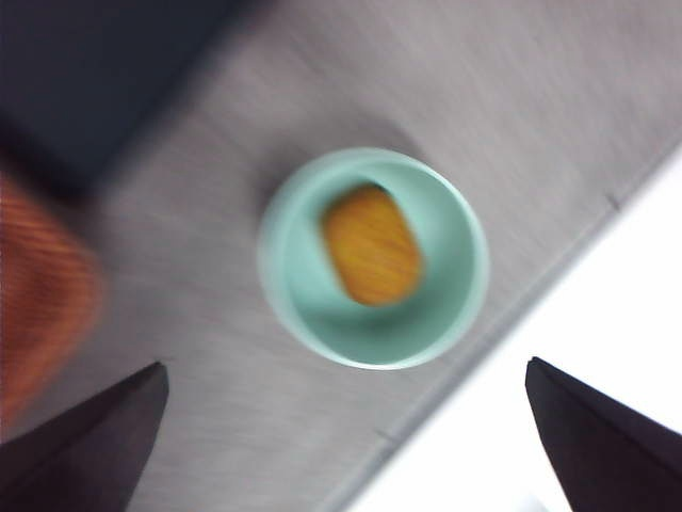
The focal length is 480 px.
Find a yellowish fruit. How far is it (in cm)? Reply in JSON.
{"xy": [372, 245], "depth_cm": 28.2}
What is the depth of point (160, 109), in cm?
31.2
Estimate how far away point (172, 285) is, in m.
0.327
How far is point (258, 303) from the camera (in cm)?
32.9
